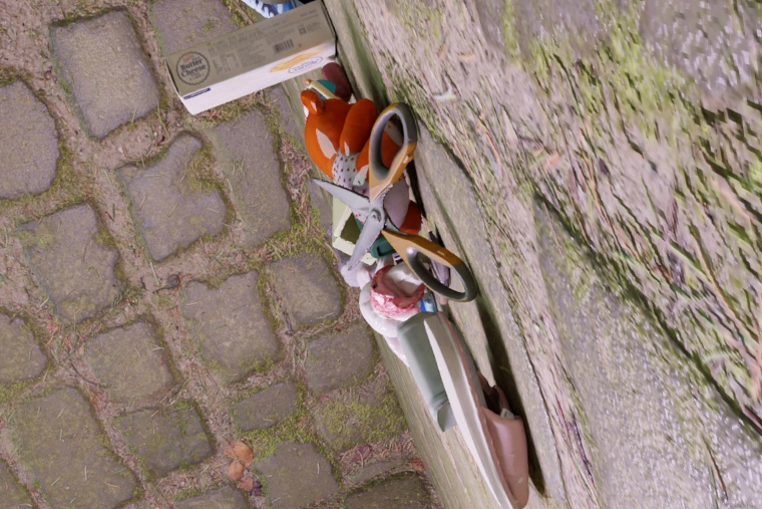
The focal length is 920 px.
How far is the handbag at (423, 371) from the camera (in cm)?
111.6
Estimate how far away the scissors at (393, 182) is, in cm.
88.0
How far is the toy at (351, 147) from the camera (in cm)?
99.4
